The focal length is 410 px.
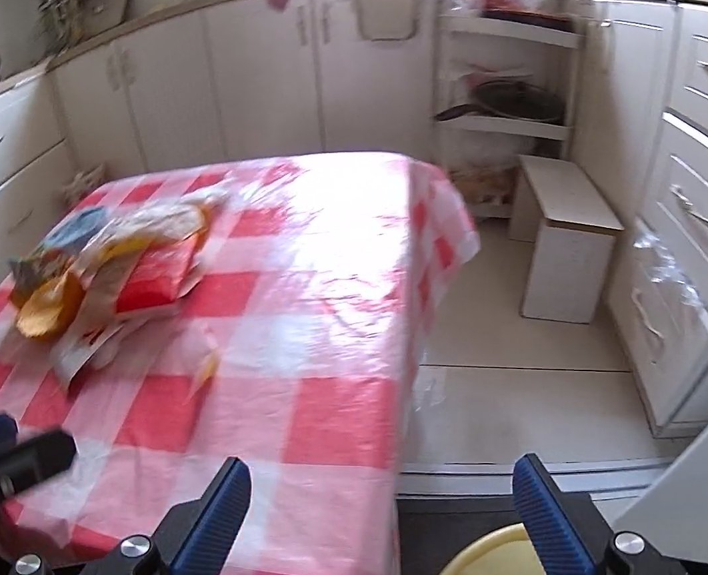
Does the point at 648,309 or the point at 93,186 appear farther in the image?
the point at 93,186

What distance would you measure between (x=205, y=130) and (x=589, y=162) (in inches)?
48.84

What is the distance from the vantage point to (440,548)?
0.49 metres

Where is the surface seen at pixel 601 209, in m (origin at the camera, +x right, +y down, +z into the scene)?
(0.517, -0.187, 0.751)

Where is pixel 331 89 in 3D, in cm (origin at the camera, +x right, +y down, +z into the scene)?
(-8.2, -64.8, 122.5)

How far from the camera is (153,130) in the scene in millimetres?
1358

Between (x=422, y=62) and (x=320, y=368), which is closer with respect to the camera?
(x=320, y=368)

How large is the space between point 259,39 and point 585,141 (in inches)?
39.95

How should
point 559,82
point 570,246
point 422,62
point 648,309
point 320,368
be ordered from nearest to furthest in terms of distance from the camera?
point 320,368 < point 648,309 < point 570,246 < point 559,82 < point 422,62

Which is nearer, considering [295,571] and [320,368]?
[295,571]

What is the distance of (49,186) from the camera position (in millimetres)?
1300

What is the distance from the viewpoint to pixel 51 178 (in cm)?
130.4

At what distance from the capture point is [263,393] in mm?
224

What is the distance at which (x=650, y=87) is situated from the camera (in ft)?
1.80

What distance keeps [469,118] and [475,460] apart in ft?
2.72

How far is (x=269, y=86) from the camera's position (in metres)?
1.24

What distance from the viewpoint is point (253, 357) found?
24.8 cm

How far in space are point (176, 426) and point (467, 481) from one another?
51.8cm

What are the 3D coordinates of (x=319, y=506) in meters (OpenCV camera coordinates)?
(-0.017, 0.096, 0.163)

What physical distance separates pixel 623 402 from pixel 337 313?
0.69 m

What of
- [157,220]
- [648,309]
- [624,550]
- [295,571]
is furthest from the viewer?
[648,309]

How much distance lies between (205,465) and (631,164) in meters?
0.86

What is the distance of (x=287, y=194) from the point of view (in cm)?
43.9
